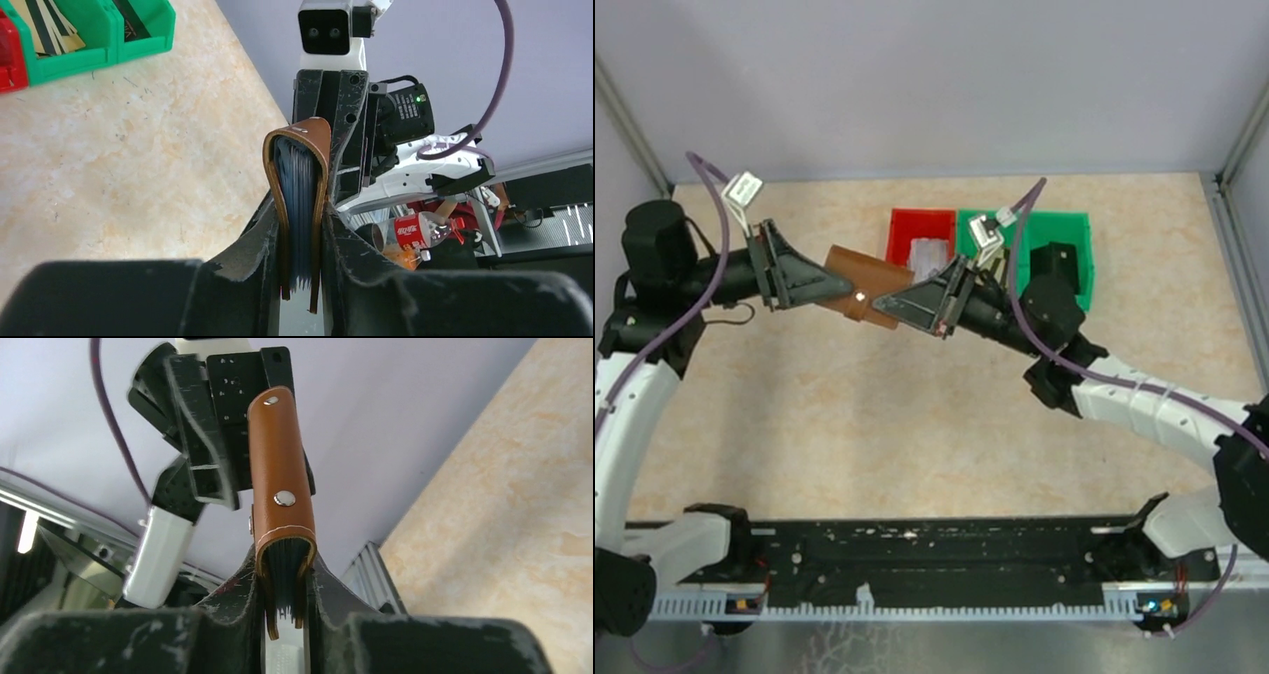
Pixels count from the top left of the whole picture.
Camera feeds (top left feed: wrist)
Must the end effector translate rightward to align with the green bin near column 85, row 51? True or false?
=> False.
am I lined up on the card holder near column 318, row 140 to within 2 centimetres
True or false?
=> False.
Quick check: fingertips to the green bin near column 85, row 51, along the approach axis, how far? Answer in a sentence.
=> Counting only the direction the gripper points, the green bin near column 85, row 51 is ahead of the jaw tips by 28.7 centimetres.
